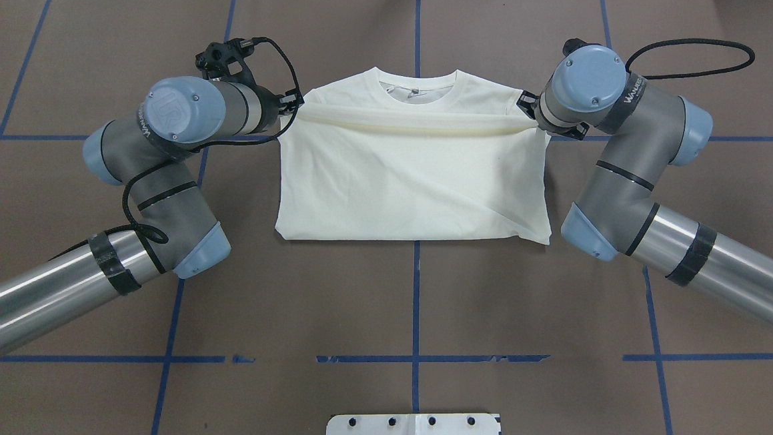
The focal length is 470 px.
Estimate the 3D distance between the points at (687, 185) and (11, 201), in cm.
123.3
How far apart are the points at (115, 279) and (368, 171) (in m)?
0.43
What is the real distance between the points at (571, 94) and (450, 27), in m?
0.53
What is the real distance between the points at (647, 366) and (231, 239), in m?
0.73
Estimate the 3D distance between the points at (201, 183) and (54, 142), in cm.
30.7
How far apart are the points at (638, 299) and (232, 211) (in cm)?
72.9
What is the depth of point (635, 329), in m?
0.78
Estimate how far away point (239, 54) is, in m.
0.68
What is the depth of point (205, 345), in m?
0.76
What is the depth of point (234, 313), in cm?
78.0
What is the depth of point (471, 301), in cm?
79.0
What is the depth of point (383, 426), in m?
0.71
